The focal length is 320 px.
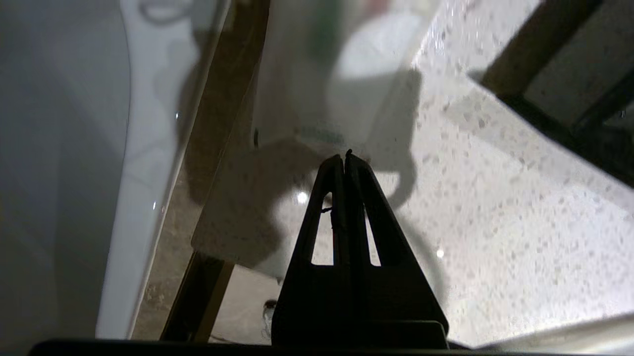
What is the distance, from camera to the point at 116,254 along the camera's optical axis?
0.551 m

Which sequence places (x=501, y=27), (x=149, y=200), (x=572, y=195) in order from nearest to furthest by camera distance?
(x=501, y=27) → (x=572, y=195) → (x=149, y=200)

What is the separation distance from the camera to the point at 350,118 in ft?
0.474

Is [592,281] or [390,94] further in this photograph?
[592,281]

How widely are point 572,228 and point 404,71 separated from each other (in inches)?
5.61

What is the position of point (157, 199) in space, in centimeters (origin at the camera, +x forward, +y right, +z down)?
(48.9, -24.5, 2.7)

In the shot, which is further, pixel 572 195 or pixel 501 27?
pixel 572 195

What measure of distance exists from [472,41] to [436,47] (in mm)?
16

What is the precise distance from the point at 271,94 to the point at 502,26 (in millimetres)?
104

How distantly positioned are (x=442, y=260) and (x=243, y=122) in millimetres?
150

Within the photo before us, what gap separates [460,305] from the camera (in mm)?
228

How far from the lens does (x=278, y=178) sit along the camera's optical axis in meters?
0.180

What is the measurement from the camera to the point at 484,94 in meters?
0.154

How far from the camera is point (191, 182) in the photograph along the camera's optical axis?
1.552 ft

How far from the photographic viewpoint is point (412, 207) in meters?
0.188

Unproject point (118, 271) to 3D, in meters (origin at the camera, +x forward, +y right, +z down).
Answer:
(0.570, -0.356, 0.162)

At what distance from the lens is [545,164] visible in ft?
0.560

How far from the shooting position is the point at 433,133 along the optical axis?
165mm

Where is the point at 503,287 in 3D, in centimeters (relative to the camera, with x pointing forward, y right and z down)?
(21.8, 12.6, 7.2)

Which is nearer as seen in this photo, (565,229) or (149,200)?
(565,229)

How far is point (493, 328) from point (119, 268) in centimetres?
58.7

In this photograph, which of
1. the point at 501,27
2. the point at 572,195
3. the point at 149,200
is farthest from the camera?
the point at 149,200

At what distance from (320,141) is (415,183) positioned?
0.219ft
